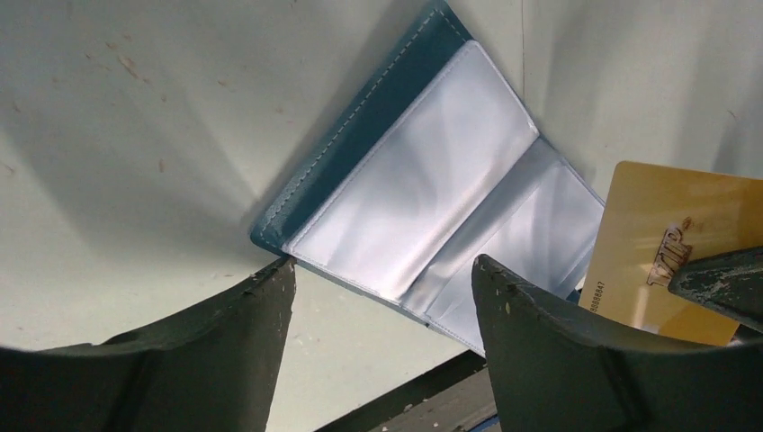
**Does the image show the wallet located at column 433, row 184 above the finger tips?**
yep

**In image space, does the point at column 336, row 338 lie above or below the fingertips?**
below

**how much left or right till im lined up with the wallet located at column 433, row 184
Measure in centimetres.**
2.2 to the right

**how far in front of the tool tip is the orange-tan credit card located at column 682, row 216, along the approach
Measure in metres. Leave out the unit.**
0.008

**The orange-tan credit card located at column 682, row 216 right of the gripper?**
yep

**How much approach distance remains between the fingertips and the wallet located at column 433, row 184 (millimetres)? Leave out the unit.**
33

